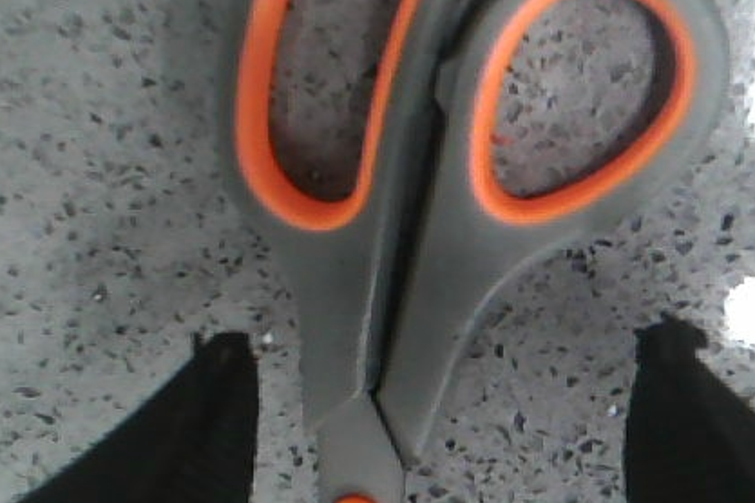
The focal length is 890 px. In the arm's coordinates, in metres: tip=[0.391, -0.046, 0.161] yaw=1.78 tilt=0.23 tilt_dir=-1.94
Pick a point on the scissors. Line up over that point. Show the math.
Scissors: pixel (395, 266)
Spot straight below the gripper: (481, 294)
Gap right in the picture ≈ -0.015 m
Gap up in the picture ≈ 0.004 m
Picture right, in the arm's axes = (cos(yaw), sin(yaw)) = (cos(1.78), sin(1.78)) = (-0.208, 0.978)
Picture up, in the arm's axes = (-sin(yaw), cos(yaw)) = (-0.978, -0.208)
Move = gap right * picture right + gap up * picture up = -0.015 * (-0.208, 0.978) + 0.004 * (-0.978, -0.208) = (-0.001, -0.016) m
Target = tip + move = (0.391, -0.046) + (-0.001, -0.016) = (0.390, -0.062) m
Distance to move = sqrt((-0.001)^2 + (-0.016)^2) = 0.016 m
Lined up before moving (within 0.02 m)? 0.016 < 0.02, so yes
